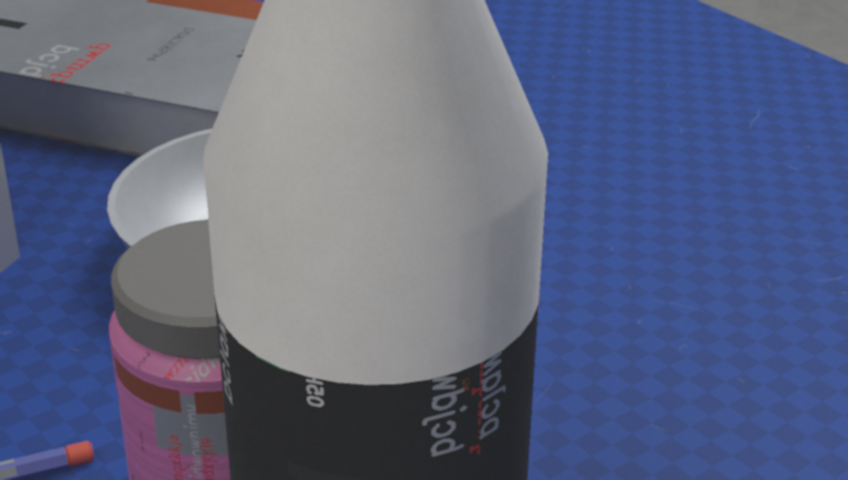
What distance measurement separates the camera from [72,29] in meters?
0.737

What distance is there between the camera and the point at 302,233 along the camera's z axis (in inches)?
11.18

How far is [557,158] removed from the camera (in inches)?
27.29

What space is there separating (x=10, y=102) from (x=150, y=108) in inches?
3.19

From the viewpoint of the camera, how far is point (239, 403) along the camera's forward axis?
0.325 m

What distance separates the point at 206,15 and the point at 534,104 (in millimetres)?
181

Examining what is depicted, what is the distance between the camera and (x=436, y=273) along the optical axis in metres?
0.289

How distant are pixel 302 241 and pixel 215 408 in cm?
15.0

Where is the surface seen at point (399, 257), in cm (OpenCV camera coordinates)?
(-0.5, 0.4, 28.4)

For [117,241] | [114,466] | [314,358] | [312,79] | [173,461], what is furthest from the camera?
[117,241]

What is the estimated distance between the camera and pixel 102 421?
20.56 inches

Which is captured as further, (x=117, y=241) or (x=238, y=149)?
(x=117, y=241)

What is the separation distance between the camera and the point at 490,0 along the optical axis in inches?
33.79

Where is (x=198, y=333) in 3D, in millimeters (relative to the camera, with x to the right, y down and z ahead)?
(-65, 27, 409)

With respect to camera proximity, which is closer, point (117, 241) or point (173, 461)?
point (173, 461)

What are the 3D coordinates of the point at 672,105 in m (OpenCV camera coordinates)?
(0.130, -0.071, 0.742)

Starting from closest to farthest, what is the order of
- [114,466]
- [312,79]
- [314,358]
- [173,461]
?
[312,79]
[314,358]
[173,461]
[114,466]

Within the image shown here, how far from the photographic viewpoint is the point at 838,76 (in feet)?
2.537

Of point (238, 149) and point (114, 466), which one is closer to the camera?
point (238, 149)

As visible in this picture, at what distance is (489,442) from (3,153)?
1.441ft

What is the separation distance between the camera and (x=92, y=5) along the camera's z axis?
76.4 centimetres

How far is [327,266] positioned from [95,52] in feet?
1.517

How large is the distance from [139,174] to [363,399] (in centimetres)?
33.9
